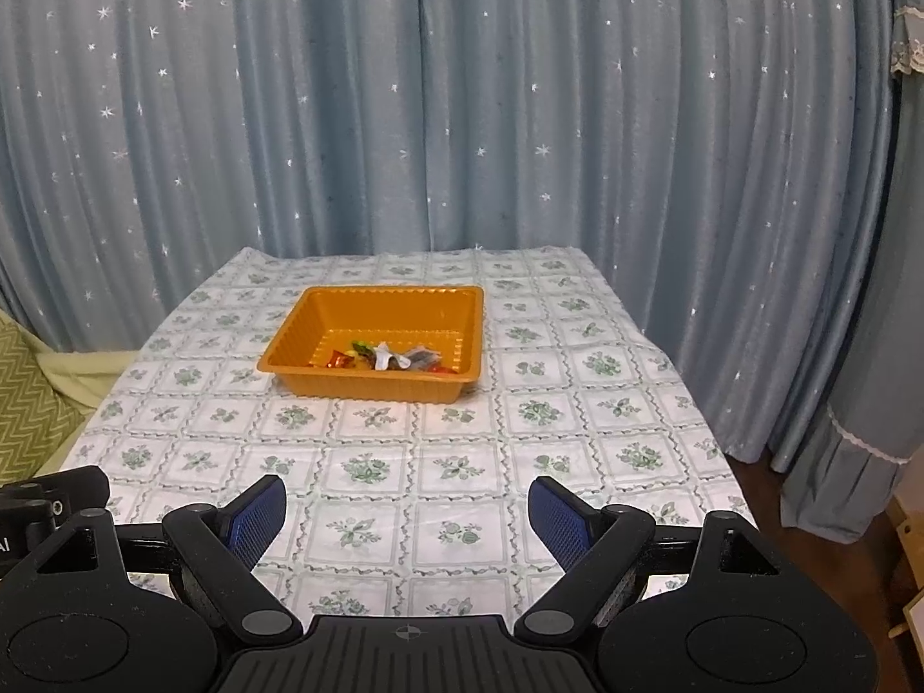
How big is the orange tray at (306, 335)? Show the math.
Actual size ≈ 27.6 cm
Opposite edges: (270, 343), (481, 345)
Size in the image = √((481 − 270)² + (345 − 343)²) = 211 px
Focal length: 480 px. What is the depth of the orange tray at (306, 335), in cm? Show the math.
Distance from the camera = focal length × actual size ÷ size in the image = 480 × 27.6 ÷ 211 = 62.8 cm
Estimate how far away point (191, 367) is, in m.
0.701
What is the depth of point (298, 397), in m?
0.629
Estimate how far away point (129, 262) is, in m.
1.089
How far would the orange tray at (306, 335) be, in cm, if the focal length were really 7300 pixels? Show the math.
Distance from the camera = focal length × actual size ÷ size in the image = 7300 × 27.6 ÷ 211 = 954.9 cm
